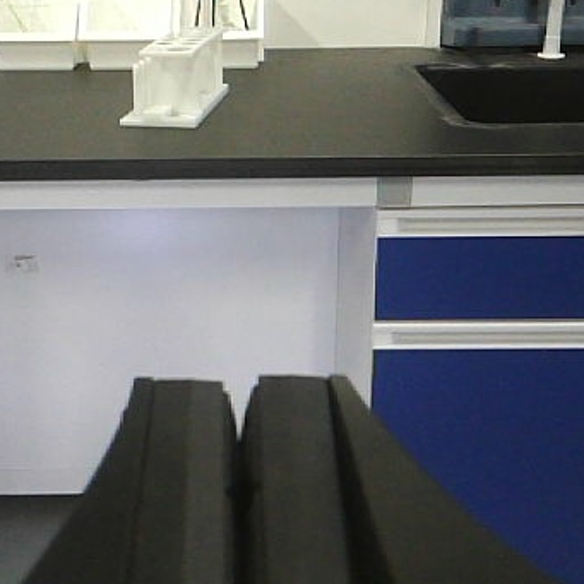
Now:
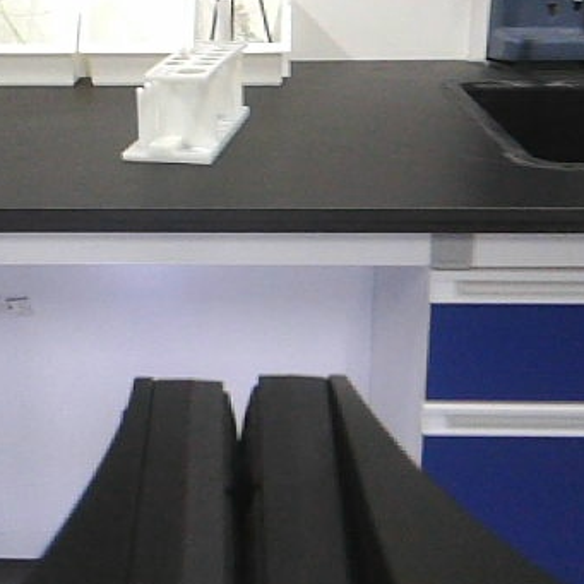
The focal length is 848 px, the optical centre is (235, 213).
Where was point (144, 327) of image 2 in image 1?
[138, 281]
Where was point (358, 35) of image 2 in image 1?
[327, 25]
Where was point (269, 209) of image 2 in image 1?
[244, 159]
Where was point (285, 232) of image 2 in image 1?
[257, 177]
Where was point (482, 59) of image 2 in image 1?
[436, 45]
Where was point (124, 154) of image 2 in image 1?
[121, 121]
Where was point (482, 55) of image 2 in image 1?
[436, 42]
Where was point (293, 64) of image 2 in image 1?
[268, 51]
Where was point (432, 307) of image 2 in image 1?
[379, 241]
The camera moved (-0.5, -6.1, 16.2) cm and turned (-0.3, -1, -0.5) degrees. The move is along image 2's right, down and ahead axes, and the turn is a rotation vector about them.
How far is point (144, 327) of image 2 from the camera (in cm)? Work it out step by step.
Same point in image 1: (138, 281)
Lens distortion: small
With the camera's turn undone = (138, 281) rotated by (0.3, 1, 0.5) degrees = (152, 276)
Parallax in y = 276 - 327 = -51 px
Pixels from centre = 276 - 213 = 63 px
Depth = (focal length * move down - pixels from centre * move ahead) / parallax = (848 * (-6.1) - 63 * 16.2) / (-51) = (-5172.8 - 1020.6) / (-51) = -6193.4 / (-51) = 121.4 cm
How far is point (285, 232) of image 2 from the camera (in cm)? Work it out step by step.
Same point in image 1: (257, 177)
Lens distortion: small
With the camera's turn undone = (257, 177) rotated by (0.3, 1, 0.5) degrees = (272, 173)
Parallax in y = 173 - 232 = -59 px
Pixels from centre = 173 - 213 = -40 px
Depth = (focal length * move down - pixels from centre * move ahead) / parallax = (848 * (-6.1) - (-40) * 16.2) / (-59) = (-5172.8 - (-648)) / (-59) = -4524.8 / (-59) = 76.7 cm
